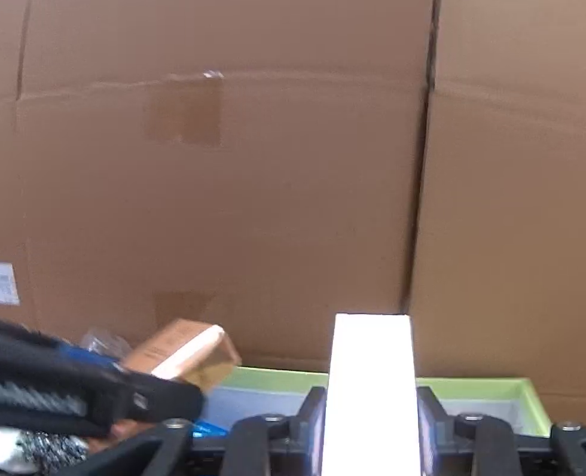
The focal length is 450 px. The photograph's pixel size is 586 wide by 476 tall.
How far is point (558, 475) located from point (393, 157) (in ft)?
0.830

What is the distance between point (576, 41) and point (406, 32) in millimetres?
121

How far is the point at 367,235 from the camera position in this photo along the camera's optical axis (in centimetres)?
31.4

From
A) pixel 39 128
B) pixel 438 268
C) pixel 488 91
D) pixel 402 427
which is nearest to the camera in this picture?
pixel 402 427

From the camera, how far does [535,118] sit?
0.858 ft

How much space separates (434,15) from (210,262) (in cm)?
24.3

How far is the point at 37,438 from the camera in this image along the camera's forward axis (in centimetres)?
29.8

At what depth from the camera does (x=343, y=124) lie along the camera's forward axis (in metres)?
0.299

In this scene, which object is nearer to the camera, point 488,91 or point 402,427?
point 402,427

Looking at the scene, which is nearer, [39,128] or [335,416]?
[335,416]

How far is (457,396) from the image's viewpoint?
29.8 centimetres

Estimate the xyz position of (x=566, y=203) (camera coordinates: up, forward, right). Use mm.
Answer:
(30, 268, 188)

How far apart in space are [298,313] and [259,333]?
3.7 centimetres

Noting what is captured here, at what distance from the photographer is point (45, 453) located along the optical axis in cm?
29.3

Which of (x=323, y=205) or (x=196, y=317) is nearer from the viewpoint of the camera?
(x=323, y=205)

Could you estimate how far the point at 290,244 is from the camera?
32.5cm

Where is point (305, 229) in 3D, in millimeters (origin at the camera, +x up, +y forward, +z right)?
(6, 321, 9)

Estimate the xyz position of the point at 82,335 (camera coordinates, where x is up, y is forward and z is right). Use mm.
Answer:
(-84, 379, -202)

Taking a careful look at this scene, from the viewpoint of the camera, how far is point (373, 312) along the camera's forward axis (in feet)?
1.071

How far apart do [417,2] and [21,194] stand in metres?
0.364

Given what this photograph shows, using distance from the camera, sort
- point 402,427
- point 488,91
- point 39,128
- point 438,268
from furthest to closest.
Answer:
point 39,128 → point 438,268 → point 488,91 → point 402,427

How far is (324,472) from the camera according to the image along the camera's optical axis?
101 mm

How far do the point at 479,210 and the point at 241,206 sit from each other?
169 millimetres
